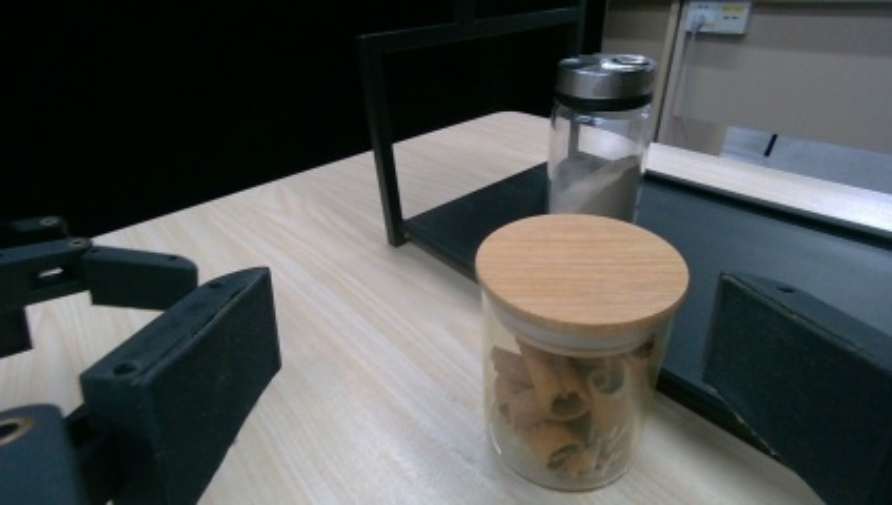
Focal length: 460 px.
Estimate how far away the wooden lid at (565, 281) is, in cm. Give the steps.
Actual size ≈ 6.0 cm
Edges: (480, 281), (686, 281)
Apparent size = 686 − 480 = 206 px
Depth = focal length × actual size / apparent size = 460 × 6.0 / 206 = 13.4 cm
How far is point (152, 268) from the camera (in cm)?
16.9
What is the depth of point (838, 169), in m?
1.914
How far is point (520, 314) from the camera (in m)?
0.130
